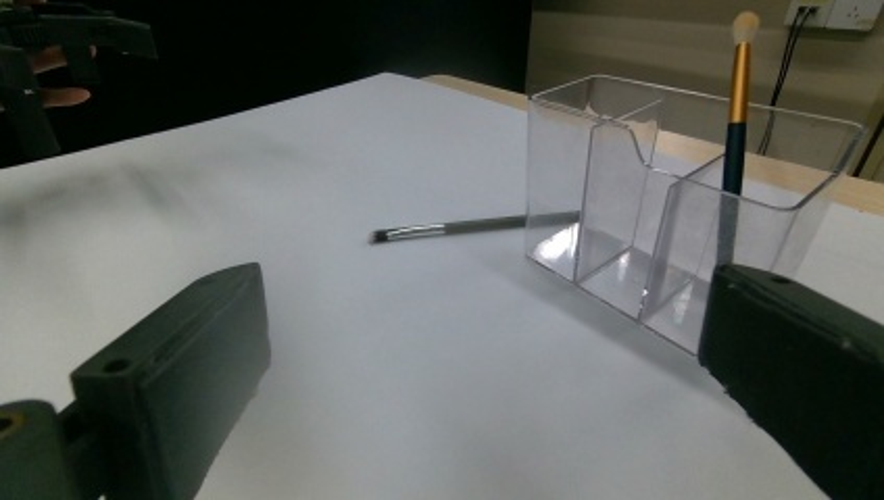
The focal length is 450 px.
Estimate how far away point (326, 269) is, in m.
0.291
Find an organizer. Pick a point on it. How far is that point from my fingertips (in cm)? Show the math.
Where the fingertips would meet: at (476, 275), depth ≈ 11.2 cm
Organizer: at (636, 223), depth ≈ 20.7 cm
Ahead = object depth − fingertip depth = 20.7 − 11.2 = 9.5 cm
Right of the fingertips ≈ 8.1 cm
Down from the fingertips ≈ -1.8 cm
Distance = √(ahead² + right² + down²) = √(9.5² + 8.1² + (-1.8)²) = 12.6 cm
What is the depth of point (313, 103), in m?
0.594
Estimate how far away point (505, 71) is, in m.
1.412
